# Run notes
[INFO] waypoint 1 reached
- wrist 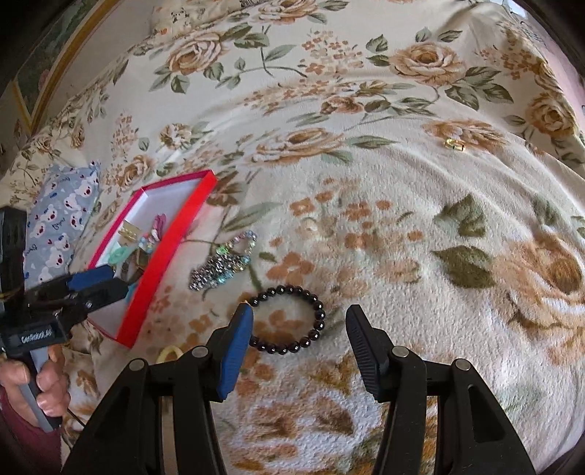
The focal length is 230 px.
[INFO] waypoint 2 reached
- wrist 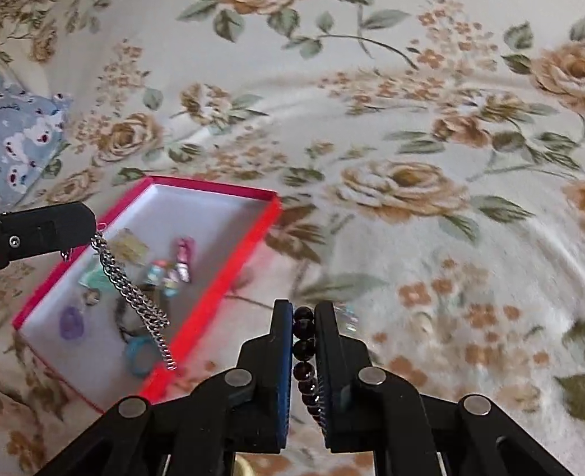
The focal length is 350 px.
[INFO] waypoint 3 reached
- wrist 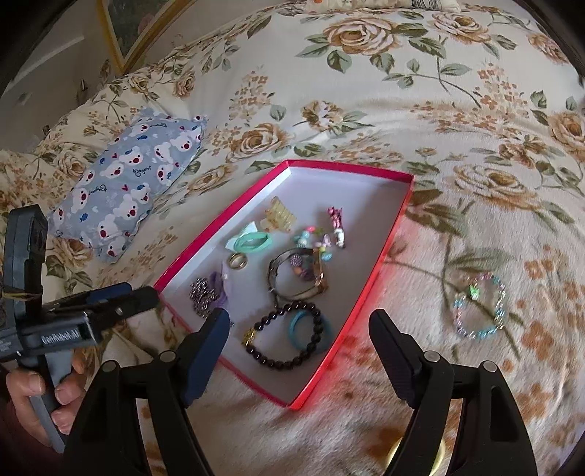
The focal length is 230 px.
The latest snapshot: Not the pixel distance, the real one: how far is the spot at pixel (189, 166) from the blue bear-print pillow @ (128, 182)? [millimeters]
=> 225
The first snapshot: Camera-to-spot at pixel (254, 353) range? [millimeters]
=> 144
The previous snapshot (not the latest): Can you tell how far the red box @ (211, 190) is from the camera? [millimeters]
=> 423
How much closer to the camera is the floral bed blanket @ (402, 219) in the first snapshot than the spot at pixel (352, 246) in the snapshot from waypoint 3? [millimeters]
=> 48
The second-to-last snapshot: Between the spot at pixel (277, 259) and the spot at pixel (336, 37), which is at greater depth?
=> spot at pixel (336, 37)
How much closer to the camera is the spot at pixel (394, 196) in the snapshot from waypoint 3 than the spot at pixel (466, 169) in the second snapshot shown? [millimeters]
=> 109
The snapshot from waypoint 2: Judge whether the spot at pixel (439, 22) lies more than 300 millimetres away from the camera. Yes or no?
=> Yes.
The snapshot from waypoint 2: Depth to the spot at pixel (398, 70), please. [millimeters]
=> 496
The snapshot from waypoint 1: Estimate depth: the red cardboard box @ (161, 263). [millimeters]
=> 240
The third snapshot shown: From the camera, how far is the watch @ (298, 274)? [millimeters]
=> 222
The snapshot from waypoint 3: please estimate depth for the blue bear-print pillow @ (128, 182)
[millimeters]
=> 460
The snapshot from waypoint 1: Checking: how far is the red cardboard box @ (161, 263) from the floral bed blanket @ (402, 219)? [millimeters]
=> 269
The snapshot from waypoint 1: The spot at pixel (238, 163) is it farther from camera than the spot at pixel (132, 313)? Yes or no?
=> Yes.
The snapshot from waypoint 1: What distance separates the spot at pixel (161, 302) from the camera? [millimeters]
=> 211
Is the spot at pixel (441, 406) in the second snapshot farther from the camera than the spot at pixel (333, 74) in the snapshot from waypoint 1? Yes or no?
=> No.
